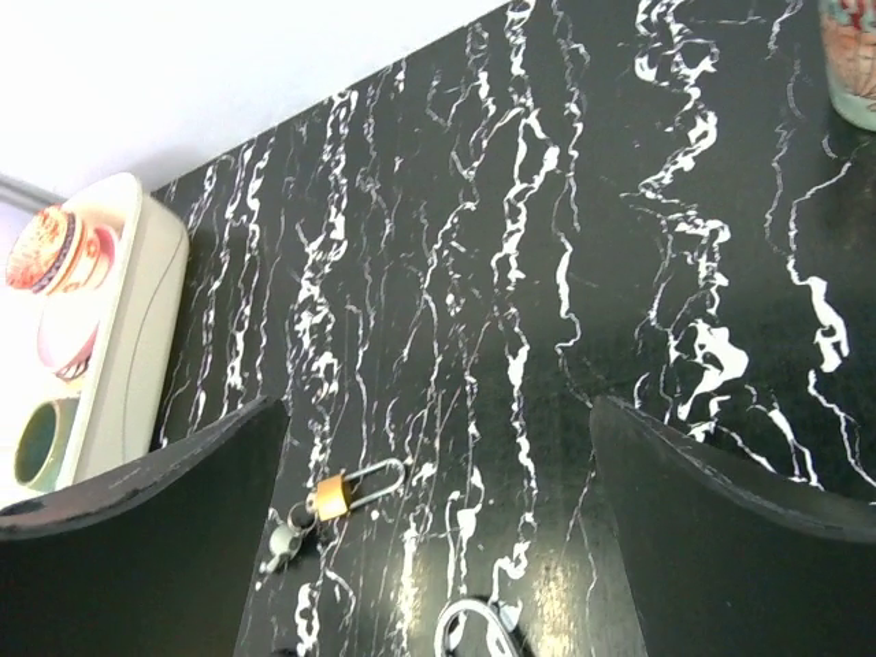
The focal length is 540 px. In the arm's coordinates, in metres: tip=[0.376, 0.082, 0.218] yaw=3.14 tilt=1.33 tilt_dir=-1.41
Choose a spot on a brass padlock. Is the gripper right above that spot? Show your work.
Brass padlock: pixel (333, 500)
Where the gripper would land: (641, 482)
Gap right in the picture ≈ -0.226 m
Gap up in the picture ≈ 0.005 m, ignoring height (the point only appears below the landing spot because of the viewpoint)
Picture right, in the arm's axes = (cos(yaw), sin(yaw)) = (cos(3.14), sin(3.14)) = (-1.000, 0.002)
Picture up, in the arm's axes = (-sin(yaw), cos(yaw)) = (-0.002, -1.000)
Move = gap right × picture right + gap up × picture up = -0.226 × (-1.000, 0.002) + 0.005 × (-0.002, -1.000) = (0.226, -0.005) m
Target = tip + move = (0.376, 0.082) + (0.226, -0.005) = (0.602, 0.077) m
Distance to move = √(0.226² + (-0.005)²) = 0.226 m
Lined up (within 0.02 m)? 0.226 ≥ 0.02, so no
